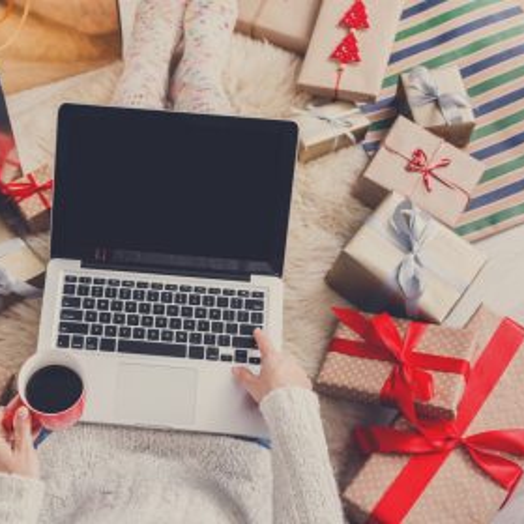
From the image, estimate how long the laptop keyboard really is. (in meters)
close to 0.27 meters
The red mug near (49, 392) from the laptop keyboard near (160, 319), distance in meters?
Straight line: 0.26 meters.
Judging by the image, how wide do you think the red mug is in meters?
About 0.09 meters.
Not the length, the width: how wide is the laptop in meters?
Best guess: 0.31 meters.
